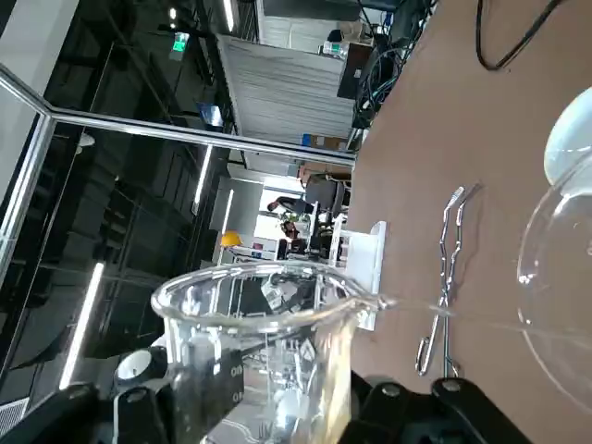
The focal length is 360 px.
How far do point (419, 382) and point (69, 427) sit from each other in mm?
429

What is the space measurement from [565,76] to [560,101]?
1.9 centimetres

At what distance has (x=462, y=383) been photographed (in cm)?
10.0

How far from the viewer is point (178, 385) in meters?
0.105

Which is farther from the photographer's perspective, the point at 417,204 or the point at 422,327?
the point at 417,204

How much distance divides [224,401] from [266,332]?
0.97 inches

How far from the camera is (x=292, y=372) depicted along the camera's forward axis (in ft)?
0.344

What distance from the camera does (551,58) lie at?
29.4 centimetres

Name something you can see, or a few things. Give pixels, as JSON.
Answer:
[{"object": "small glass beaker", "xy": [264, 341]}]

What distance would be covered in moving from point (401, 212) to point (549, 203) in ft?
1.238

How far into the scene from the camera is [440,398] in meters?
0.096

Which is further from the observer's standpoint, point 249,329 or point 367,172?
point 367,172

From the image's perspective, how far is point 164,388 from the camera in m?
0.103

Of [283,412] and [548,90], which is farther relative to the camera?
[548,90]

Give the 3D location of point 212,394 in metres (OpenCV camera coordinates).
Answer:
(-0.025, 0.050, 0.105)

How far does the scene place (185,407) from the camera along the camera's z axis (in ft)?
0.336

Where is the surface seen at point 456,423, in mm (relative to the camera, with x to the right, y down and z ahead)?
(40, 50, 90)

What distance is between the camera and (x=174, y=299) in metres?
0.138
